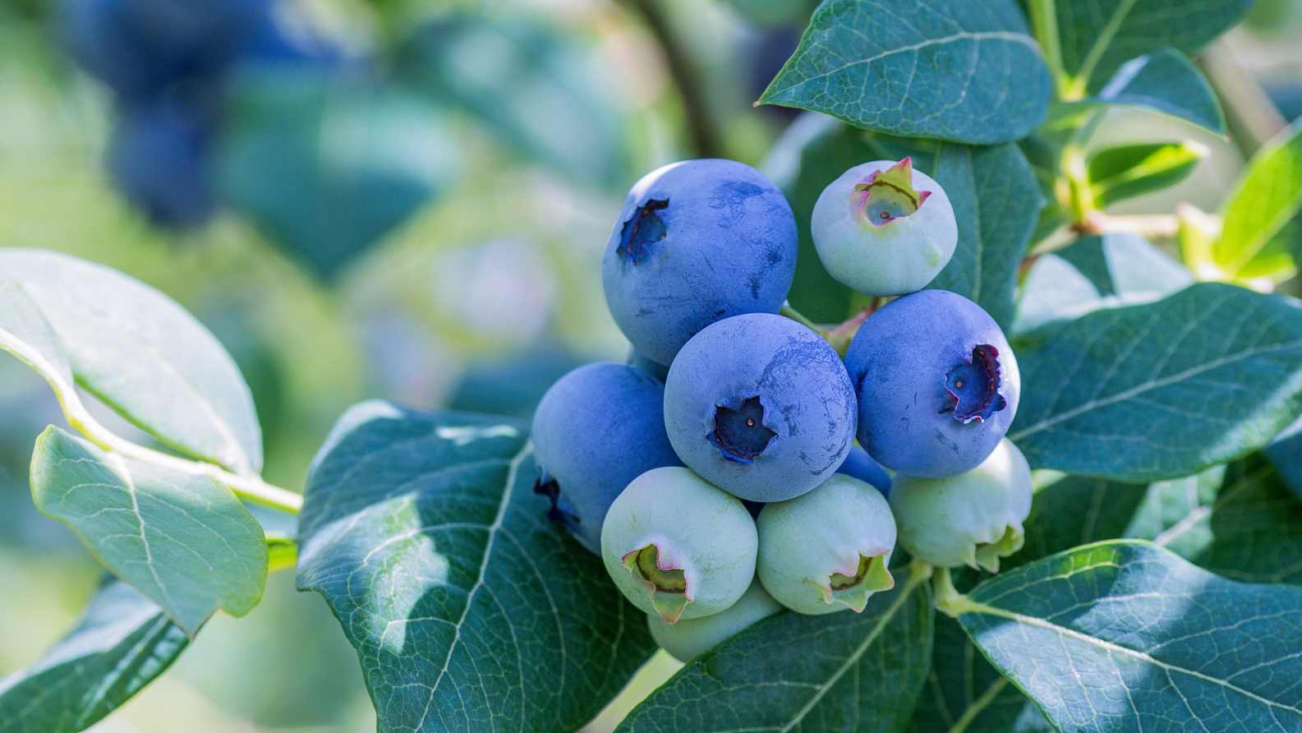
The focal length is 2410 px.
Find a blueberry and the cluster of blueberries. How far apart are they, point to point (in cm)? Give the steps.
Blueberry: at (697, 252), depth ≈ 18.4 cm
Cluster of blueberries: at (780, 403), depth ≈ 17.6 cm
Offset across the image ≈ 1.3 cm
Depth offset = 18.4 − 17.6 = 0.8 cm
Straight-line distance = √(offset across the image² + depth offset²) = √(1.3² + 0.8²) = 1.5 cm
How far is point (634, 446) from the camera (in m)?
0.189
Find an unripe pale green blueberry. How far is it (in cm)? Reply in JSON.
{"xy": [679, 544], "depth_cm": 18.0}
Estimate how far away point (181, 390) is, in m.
0.215
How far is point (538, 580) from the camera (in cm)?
19.4
